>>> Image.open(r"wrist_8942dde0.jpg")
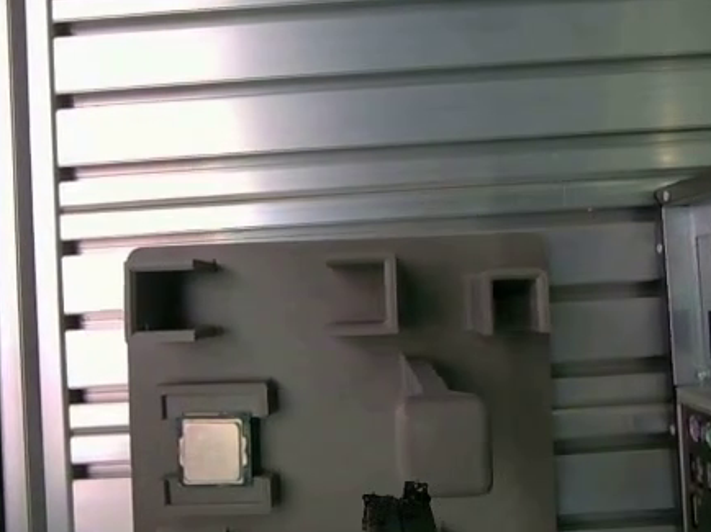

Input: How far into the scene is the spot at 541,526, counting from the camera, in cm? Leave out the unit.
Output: 33
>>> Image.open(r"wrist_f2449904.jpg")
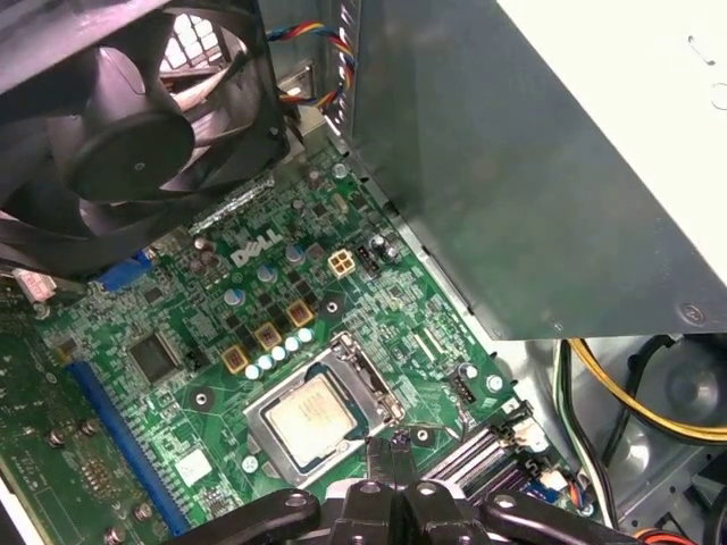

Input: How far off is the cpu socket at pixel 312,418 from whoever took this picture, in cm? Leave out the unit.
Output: 21
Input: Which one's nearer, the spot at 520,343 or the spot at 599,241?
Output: spot at 599,241
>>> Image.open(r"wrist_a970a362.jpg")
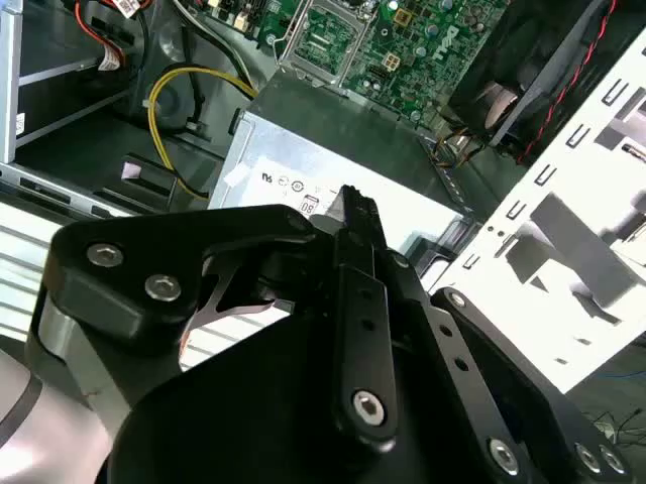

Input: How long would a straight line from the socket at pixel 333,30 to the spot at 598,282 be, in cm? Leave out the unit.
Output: 28
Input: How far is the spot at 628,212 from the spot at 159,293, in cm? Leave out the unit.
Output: 46
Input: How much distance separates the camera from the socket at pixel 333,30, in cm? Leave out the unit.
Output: 31
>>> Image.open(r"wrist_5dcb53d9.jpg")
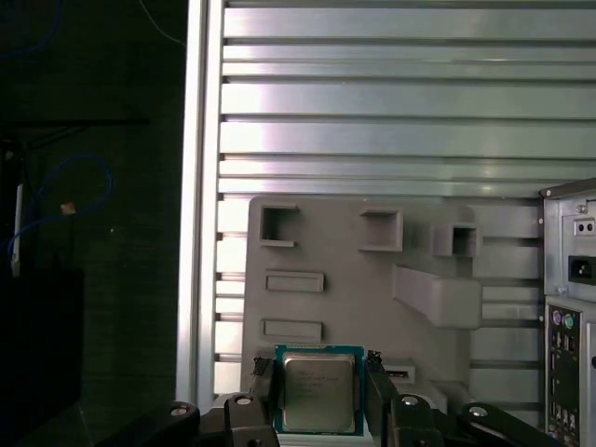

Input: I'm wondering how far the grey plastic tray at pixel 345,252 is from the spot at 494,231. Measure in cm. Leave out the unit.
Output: 15
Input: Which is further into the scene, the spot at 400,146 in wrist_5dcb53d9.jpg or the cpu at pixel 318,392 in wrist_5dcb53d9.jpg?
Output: spot at 400,146 in wrist_5dcb53d9.jpg
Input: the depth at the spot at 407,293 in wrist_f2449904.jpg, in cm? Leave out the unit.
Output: 23
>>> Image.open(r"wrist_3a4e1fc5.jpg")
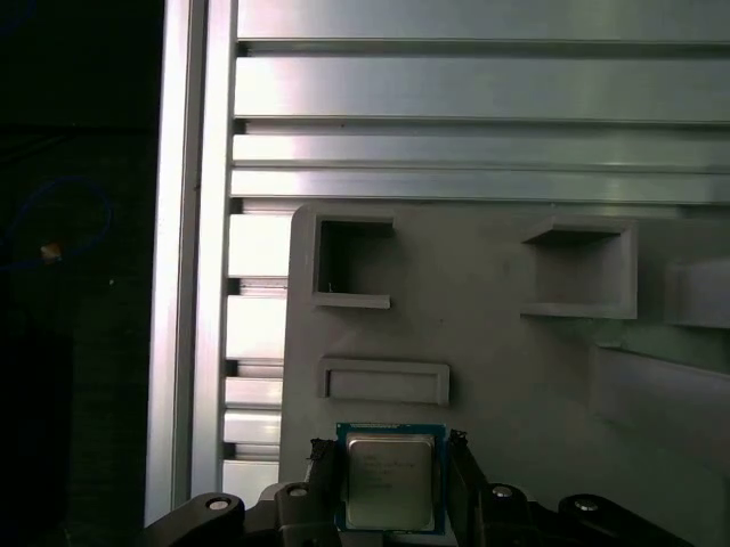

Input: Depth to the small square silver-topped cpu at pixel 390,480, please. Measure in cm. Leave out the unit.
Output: 15
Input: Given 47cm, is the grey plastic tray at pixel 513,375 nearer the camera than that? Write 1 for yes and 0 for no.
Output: 1
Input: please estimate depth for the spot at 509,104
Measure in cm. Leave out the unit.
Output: 22
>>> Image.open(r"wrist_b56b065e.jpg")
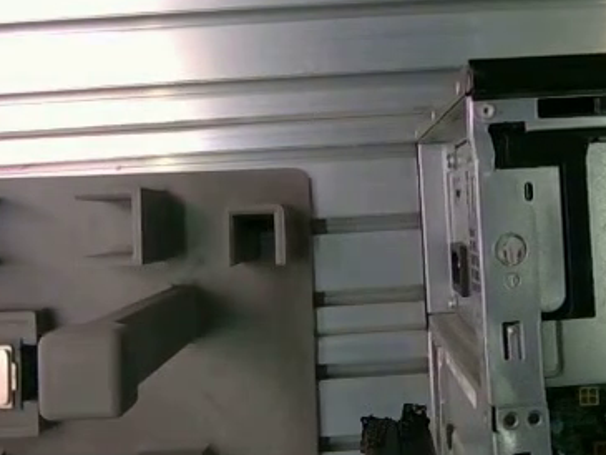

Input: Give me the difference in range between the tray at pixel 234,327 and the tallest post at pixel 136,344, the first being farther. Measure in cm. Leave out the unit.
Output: 11
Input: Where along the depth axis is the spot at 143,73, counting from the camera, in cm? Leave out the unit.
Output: 37
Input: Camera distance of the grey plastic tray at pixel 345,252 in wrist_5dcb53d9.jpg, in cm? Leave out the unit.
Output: 36
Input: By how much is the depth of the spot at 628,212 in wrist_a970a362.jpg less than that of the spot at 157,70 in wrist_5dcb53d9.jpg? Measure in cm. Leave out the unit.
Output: 85
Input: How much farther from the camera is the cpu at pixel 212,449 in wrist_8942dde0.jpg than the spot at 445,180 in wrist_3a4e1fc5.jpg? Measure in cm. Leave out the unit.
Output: 10
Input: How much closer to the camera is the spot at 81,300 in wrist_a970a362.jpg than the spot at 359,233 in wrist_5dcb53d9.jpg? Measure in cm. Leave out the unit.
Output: 29
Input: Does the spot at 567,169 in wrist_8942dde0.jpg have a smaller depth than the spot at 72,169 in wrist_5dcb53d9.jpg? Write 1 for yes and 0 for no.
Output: 1
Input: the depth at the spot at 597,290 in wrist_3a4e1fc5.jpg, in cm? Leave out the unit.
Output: 19
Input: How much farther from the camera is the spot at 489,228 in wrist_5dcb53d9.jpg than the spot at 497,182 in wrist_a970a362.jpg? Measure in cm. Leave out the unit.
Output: 11
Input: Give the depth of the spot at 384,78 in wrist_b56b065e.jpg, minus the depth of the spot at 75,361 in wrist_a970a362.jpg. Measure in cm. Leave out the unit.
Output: 29
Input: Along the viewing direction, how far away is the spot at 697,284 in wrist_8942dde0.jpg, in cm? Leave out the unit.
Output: 32
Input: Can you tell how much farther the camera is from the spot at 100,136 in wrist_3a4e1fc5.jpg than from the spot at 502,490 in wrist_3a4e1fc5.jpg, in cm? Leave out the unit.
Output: 99
